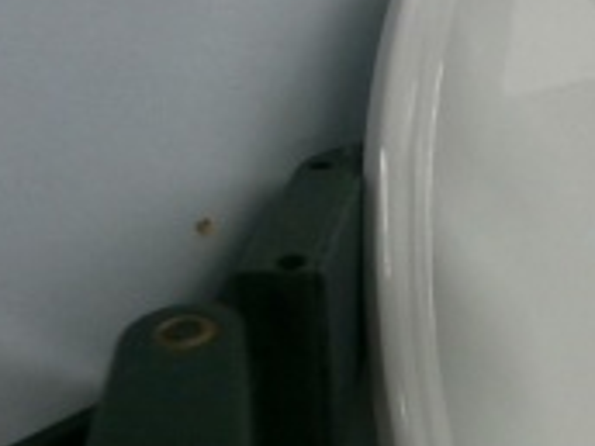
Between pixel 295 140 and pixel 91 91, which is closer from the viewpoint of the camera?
pixel 91 91

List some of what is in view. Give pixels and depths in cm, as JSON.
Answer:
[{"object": "white plate", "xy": [562, 257], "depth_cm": 14.9}]

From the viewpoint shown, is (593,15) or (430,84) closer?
(430,84)

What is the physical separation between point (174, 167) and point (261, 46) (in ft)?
0.075

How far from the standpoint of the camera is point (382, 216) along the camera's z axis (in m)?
0.083

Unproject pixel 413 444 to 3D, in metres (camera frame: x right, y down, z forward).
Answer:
(0.013, 0.023, 0.081)

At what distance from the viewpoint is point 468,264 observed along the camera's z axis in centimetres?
11.3

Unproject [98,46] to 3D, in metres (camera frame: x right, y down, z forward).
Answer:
(-0.021, -0.020, 0.088)

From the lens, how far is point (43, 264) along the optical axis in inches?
3.21

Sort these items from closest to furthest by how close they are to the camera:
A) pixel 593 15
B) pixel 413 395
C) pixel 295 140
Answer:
pixel 413 395
pixel 295 140
pixel 593 15

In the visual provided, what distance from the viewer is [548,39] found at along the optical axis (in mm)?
156

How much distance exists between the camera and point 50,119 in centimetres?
8.3

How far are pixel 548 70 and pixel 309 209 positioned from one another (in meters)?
0.097

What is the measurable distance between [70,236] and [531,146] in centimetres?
9.2

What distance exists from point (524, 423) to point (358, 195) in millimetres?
61

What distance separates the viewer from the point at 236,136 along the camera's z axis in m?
0.100

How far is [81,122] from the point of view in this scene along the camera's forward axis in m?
0.086

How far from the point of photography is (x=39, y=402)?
0.080 m
